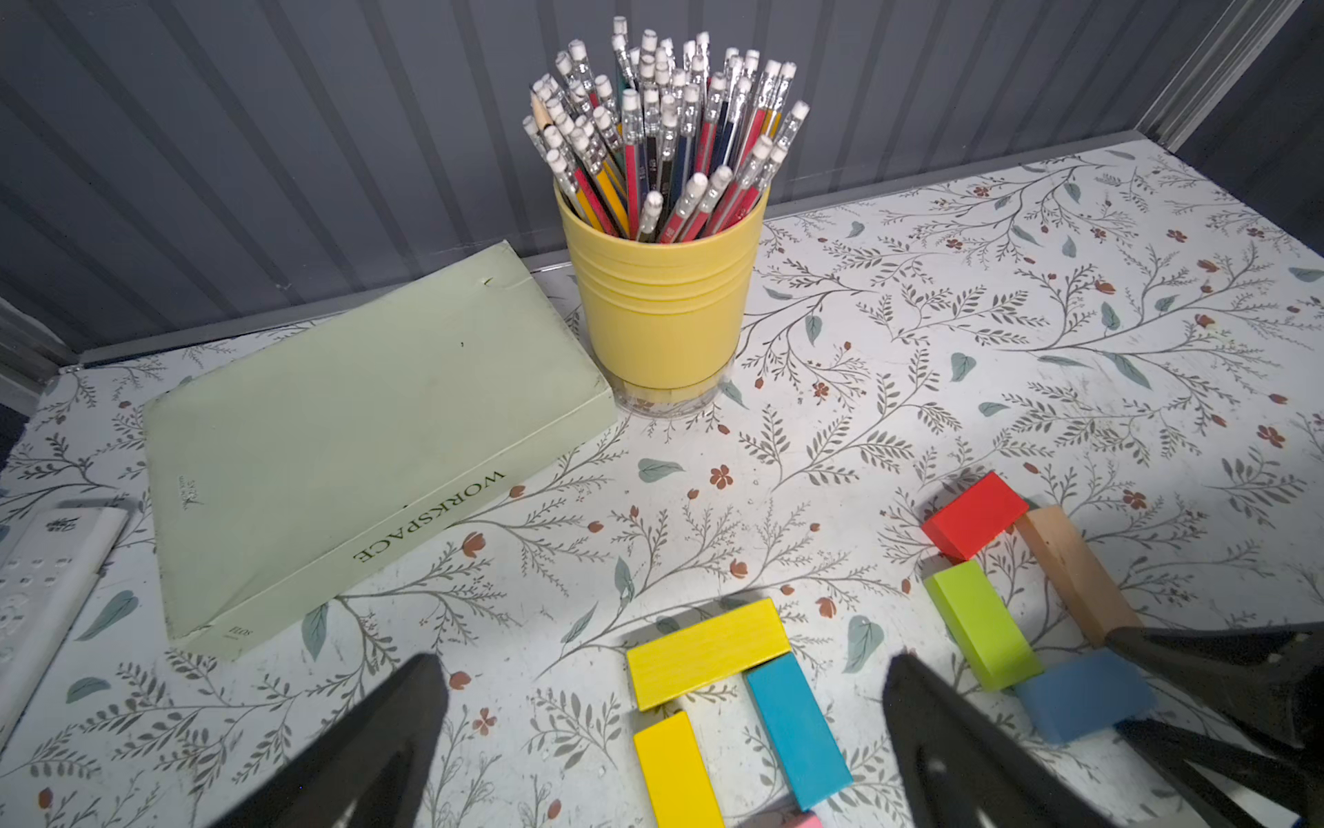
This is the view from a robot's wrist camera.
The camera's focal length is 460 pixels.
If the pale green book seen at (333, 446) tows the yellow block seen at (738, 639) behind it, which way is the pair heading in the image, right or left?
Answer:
left
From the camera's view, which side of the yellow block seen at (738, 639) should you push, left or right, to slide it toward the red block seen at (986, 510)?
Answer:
left
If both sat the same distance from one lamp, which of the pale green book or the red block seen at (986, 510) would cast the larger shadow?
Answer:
the pale green book
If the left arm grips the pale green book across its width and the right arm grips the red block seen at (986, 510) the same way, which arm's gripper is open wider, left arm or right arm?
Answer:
left arm
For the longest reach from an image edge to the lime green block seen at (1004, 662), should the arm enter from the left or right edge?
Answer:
left
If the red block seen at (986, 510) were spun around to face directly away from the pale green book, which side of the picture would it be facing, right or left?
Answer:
right
